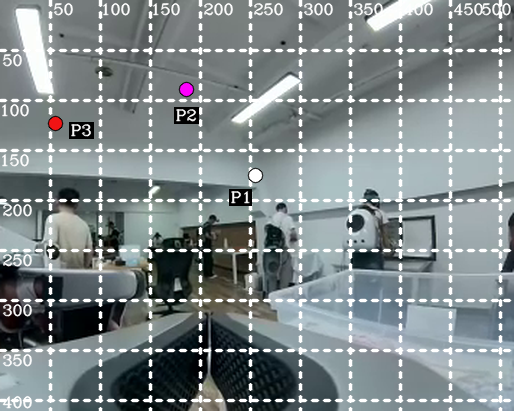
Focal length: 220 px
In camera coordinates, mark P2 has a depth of 3.10 m.
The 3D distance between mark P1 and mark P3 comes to 4.02 m.
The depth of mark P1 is 4.87 m.
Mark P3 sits 2.37 m from the camera.
